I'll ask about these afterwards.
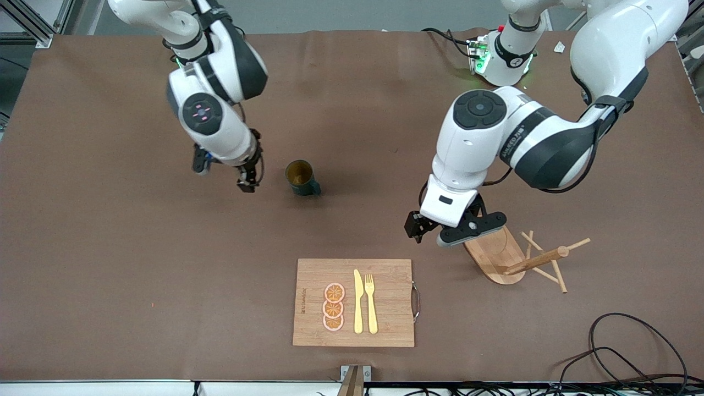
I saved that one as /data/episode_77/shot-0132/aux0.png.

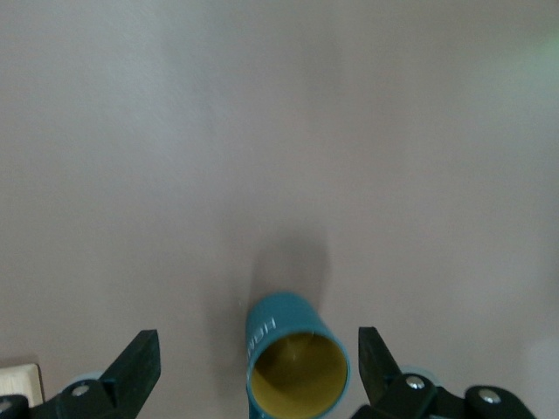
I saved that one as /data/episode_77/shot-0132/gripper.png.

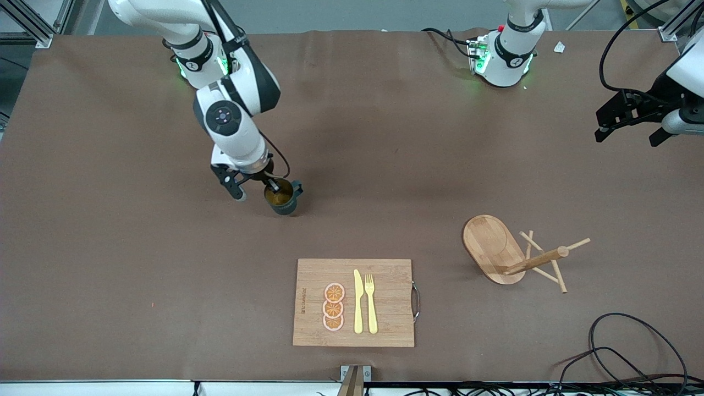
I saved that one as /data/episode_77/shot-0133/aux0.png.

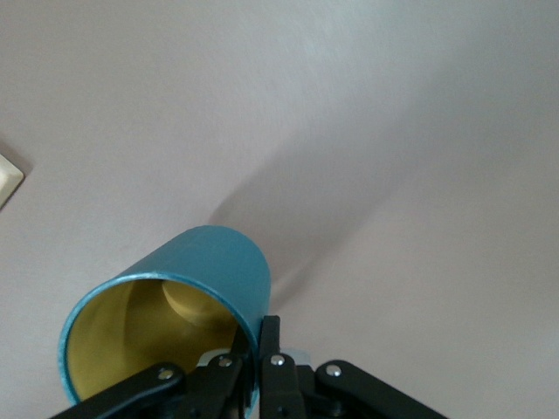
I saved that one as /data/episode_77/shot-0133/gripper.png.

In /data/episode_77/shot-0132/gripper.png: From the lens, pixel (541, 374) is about 408 mm away.
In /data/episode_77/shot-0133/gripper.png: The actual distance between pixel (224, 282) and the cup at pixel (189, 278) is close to 17 mm.
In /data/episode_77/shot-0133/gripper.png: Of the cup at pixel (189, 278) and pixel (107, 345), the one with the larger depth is pixel (107, 345).
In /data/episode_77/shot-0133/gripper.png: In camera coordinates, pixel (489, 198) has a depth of 256 mm.
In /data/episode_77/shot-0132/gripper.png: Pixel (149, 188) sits 320 mm from the camera.
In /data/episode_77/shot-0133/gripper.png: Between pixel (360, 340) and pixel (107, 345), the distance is 192 mm.
